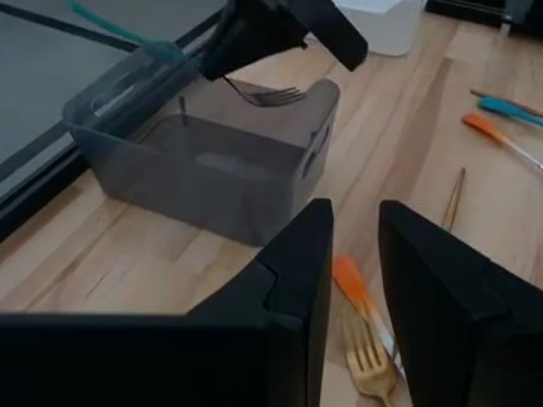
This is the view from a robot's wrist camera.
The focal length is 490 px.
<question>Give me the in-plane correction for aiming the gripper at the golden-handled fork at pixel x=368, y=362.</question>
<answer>Just 0.9 inches to the right and 7.3 inches down.</answer>
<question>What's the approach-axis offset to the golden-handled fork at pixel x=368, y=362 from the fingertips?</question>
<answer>5.9 inches ahead.</answer>
